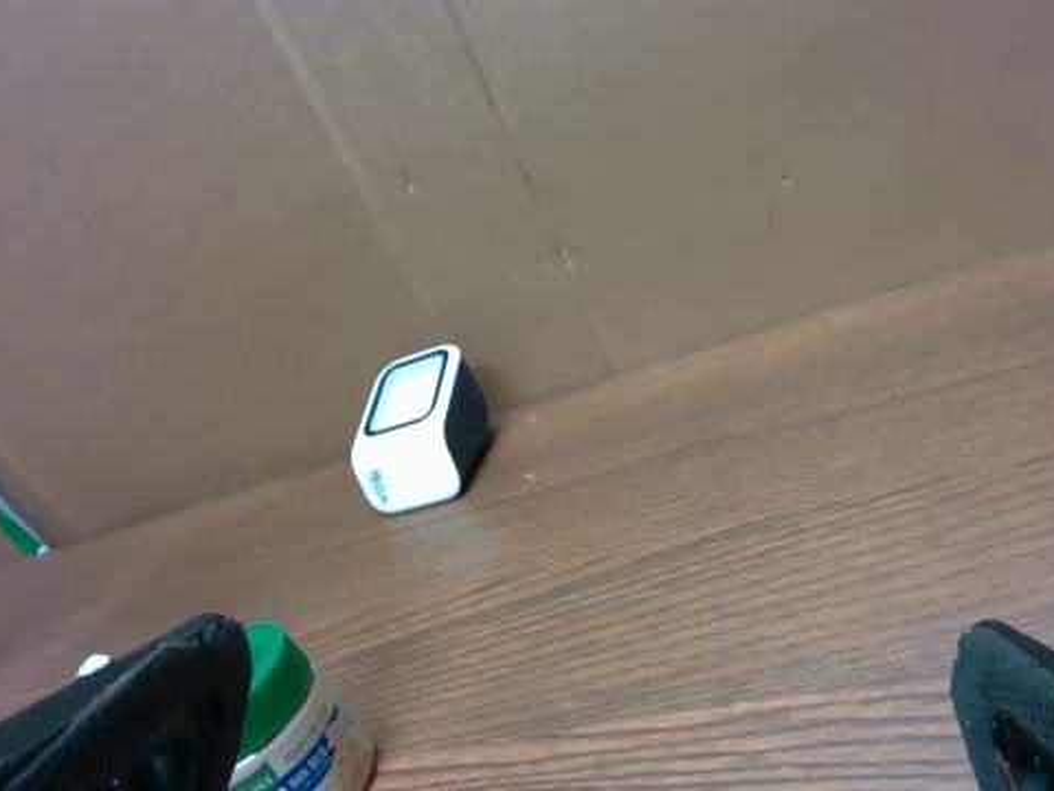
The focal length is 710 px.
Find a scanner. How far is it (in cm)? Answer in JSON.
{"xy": [416, 429], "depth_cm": 56.2}
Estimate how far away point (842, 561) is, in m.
0.35
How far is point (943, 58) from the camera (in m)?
0.50
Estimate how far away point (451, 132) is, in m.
0.58
